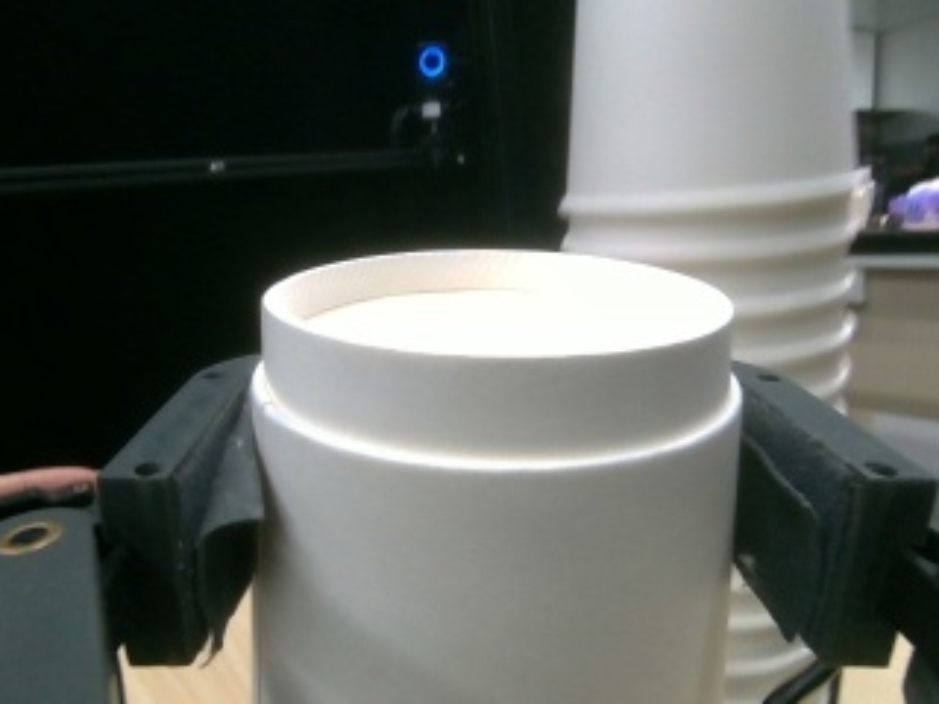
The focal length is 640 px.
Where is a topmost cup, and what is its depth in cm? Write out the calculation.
Pixel: (708, 77)
Endpoints: (573, 98), (846, 98)
Size in the image = 846 - 573 = 273 px
Physical size ≈ 7.5 cm
Distance from the camera = focal length * physical size / size in the image = 640 * 7.5 / 273 = 17.6 cm
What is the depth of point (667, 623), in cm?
7.0
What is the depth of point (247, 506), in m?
0.072
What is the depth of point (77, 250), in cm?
111.6
